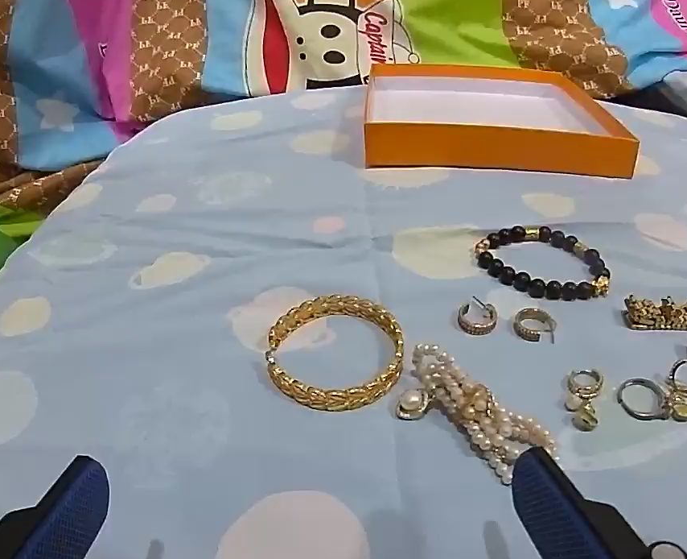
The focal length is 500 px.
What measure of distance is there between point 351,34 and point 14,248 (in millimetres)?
478

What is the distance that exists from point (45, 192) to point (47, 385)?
45.2cm

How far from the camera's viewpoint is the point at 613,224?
26.4cm

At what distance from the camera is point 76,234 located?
0.990 ft

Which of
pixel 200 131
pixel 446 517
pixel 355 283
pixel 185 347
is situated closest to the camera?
pixel 446 517

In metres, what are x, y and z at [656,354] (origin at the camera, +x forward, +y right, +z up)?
(0.186, 0.140, -0.030)

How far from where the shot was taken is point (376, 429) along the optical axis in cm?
17.0

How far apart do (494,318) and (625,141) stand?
21.0cm

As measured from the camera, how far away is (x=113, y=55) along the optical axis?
58.4 centimetres

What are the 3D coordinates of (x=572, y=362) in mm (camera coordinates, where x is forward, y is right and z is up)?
(188, 95, -33)

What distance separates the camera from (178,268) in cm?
26.0

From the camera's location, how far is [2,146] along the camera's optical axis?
1.613 feet

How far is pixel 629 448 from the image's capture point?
0.15m

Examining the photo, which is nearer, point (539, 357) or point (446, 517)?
point (446, 517)

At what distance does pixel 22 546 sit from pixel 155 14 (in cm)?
69.7

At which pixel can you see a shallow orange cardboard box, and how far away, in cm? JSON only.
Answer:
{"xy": [499, 130], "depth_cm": 32.0}

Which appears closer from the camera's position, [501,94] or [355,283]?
[355,283]

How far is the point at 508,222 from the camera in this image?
0.903 feet

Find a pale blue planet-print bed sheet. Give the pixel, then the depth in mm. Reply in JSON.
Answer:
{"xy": [162, 399], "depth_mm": 185}
